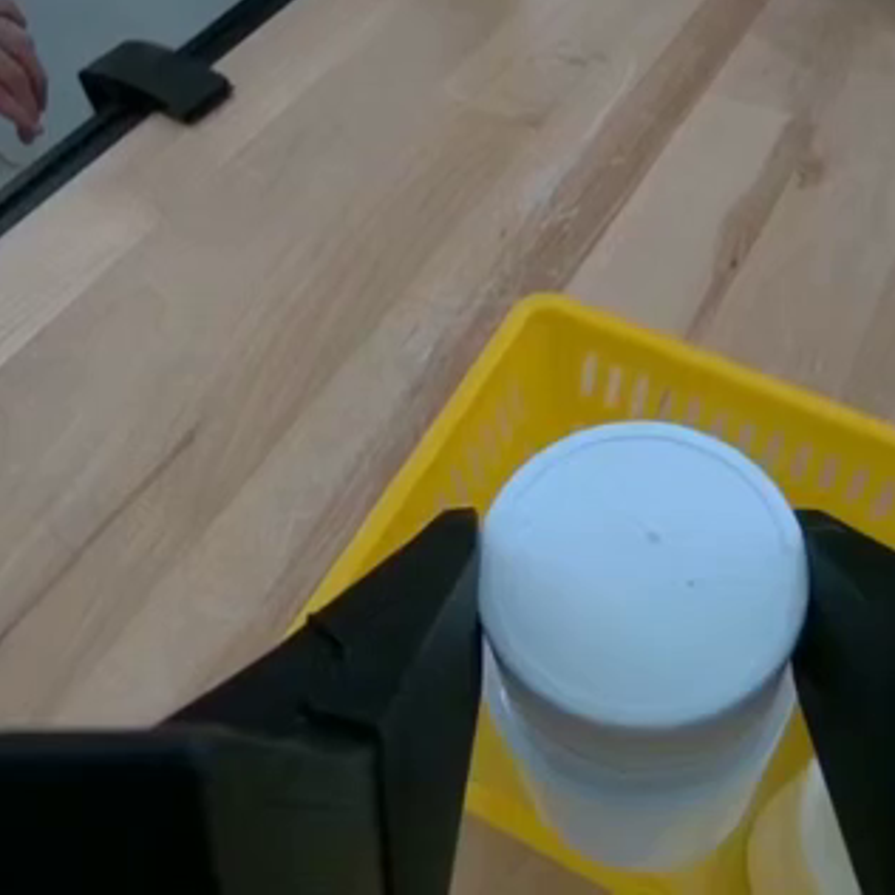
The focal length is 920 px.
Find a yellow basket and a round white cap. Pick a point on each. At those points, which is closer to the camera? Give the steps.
Yellow basket: pixel (576, 369), depth ≈ 23.1 cm
Round white cap: pixel (644, 545), depth ≈ 10.3 cm
Compare the depths: 10.3 < 23.1
Closer: round white cap
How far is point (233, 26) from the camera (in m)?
0.390
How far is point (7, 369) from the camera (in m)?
0.286
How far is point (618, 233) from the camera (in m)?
0.321
